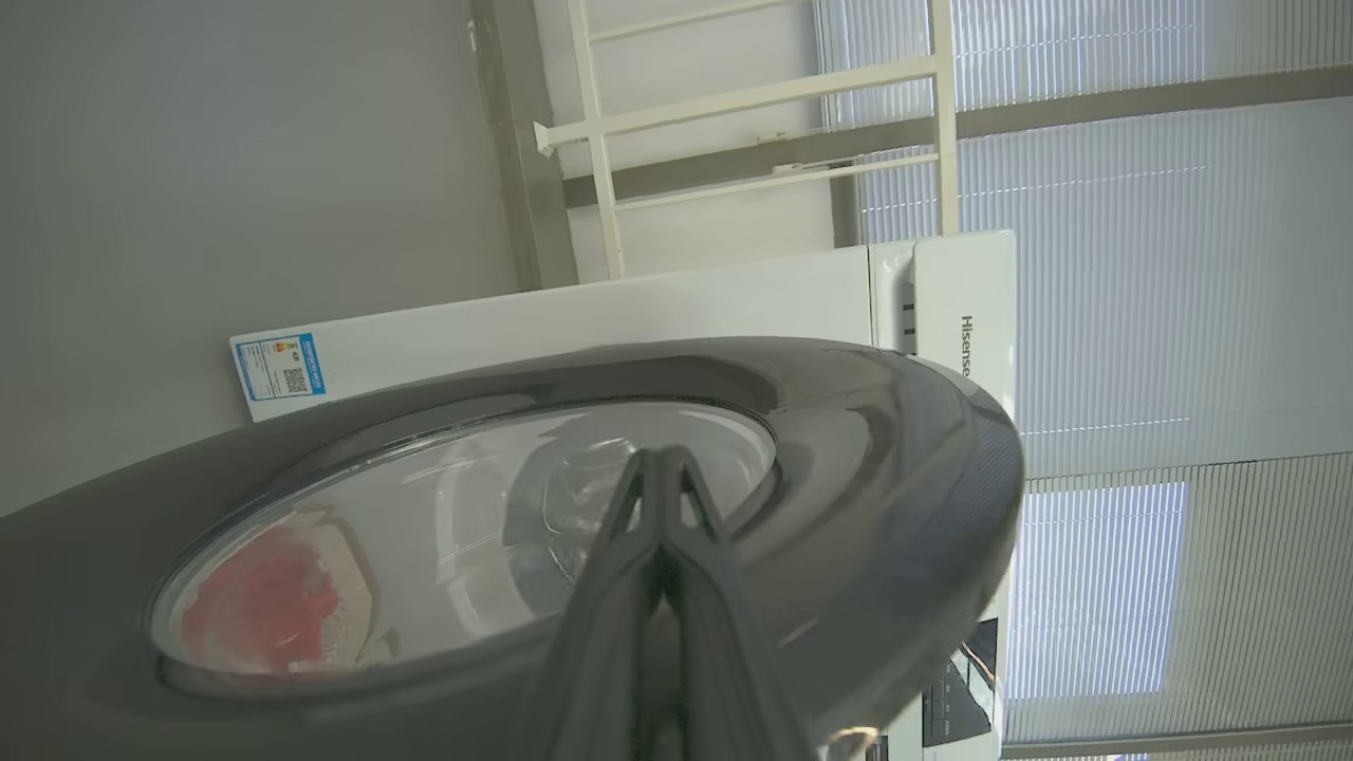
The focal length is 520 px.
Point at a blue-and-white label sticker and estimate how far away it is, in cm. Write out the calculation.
Position in the image: (279, 360)
Endpoints: (276, 338), (284, 396)
Span in pixels = √((284 − 276)² + (396 − 338)²) = 59 px
True span ≈ 6.3 cm
Distance from the camera = focal length × true span ÷ span in pixels = 520 × 6.3 ÷ 59 = 55.5 cm
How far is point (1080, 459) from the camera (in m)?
1.056
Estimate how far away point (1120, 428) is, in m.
1.030
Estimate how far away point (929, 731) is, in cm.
51.9
